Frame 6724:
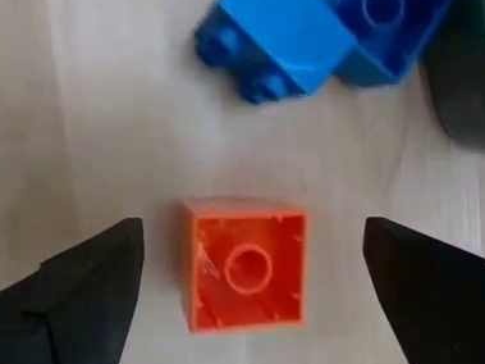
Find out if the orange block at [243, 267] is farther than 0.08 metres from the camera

Yes.

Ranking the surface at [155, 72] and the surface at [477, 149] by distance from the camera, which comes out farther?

My answer is the surface at [477, 149].

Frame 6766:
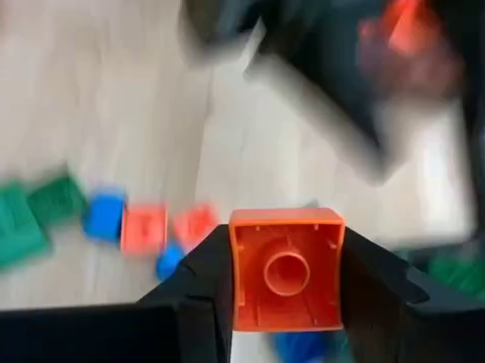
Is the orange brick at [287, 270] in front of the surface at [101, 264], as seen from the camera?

Yes.

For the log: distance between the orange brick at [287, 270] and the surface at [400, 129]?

They're about 0.333 metres apart.

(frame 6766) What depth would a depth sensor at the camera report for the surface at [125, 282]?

It's roughly 0.252 metres from the lens.

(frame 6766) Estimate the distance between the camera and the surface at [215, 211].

Close to 0.285 metres.

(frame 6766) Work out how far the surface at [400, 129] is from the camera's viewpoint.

Maybe 0.369 metres.

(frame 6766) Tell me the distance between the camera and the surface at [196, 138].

It's roughly 0.300 metres from the lens.

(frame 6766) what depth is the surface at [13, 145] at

Close to 0.258 metres.

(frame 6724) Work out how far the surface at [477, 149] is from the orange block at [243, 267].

Just about 0.095 metres.

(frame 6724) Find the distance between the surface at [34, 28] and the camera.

It's about 0.111 metres away.

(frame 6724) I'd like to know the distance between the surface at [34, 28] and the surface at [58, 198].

Just about 0.049 metres.

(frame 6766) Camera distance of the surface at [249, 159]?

Approximately 0.308 metres.

